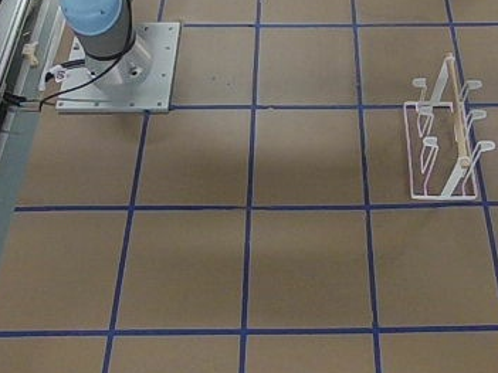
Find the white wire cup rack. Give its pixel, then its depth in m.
(443, 156), 1.115 m
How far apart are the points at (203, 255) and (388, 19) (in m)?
0.72
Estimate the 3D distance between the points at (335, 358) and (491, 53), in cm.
77.6
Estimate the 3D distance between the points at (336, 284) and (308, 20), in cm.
65.1
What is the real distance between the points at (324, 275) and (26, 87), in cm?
174.0
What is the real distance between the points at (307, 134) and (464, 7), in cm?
53.7
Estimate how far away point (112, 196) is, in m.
1.07
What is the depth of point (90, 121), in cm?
116.1
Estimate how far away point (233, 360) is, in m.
0.92
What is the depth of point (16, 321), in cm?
95.4
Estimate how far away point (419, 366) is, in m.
0.91
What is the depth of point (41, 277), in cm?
99.7
